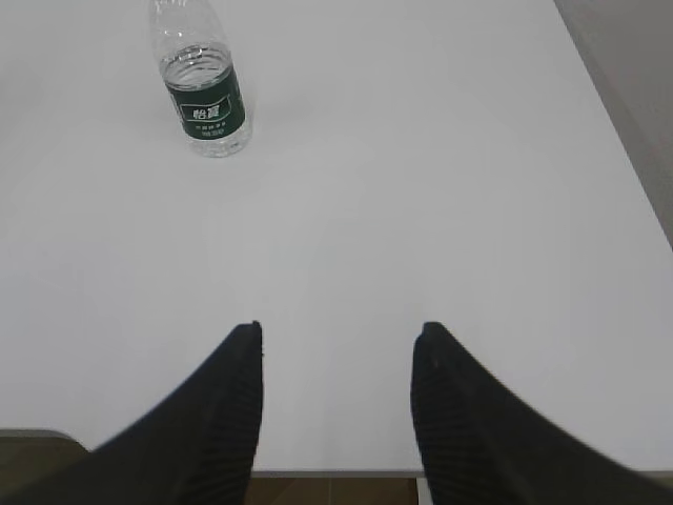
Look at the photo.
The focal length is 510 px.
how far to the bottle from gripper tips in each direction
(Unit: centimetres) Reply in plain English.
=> About 9.9 cm to the left, 0.7 cm up and 33.1 cm forward.
